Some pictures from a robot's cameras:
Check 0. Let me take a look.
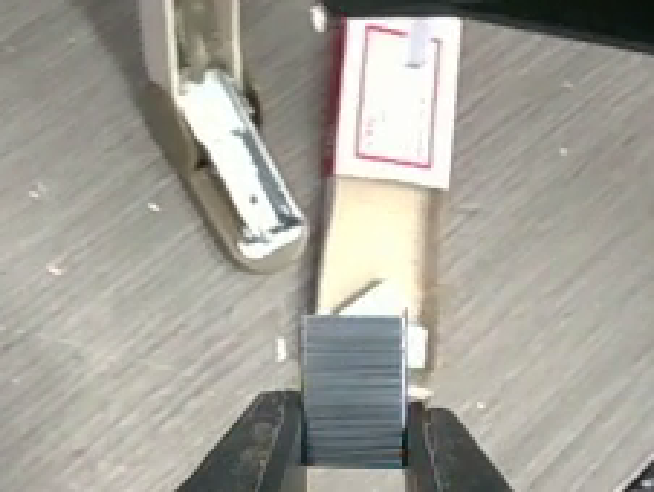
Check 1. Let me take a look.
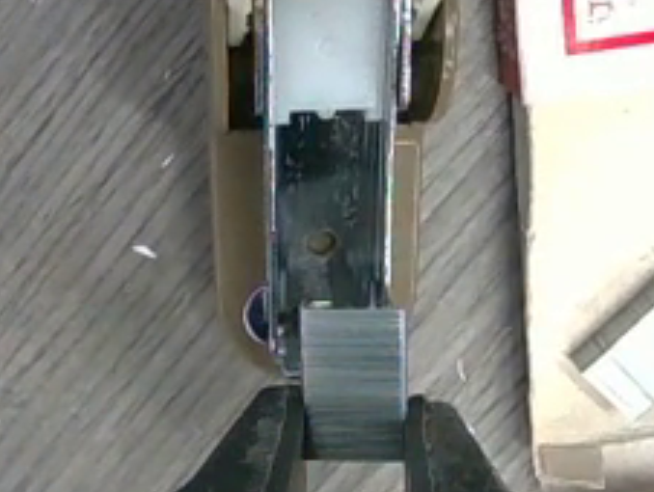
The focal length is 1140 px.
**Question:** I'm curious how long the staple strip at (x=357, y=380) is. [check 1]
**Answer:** 0.7 inches end to end.

